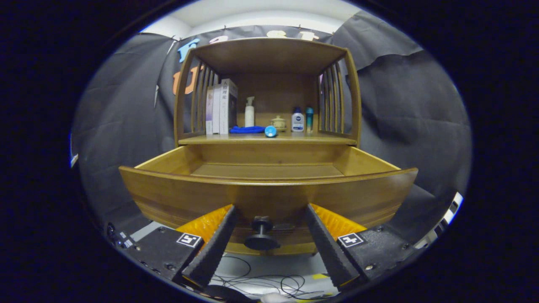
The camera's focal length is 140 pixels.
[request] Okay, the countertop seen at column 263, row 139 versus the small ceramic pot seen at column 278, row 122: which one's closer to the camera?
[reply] the countertop
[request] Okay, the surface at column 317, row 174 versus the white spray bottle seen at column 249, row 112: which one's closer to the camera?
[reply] the surface at column 317, row 174
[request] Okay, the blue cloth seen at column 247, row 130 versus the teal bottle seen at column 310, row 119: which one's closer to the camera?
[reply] the blue cloth
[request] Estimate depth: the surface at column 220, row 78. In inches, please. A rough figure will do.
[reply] ~22 in
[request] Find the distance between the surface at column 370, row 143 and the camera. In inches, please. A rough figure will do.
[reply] ~31 in
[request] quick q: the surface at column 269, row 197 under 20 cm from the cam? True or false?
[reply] true
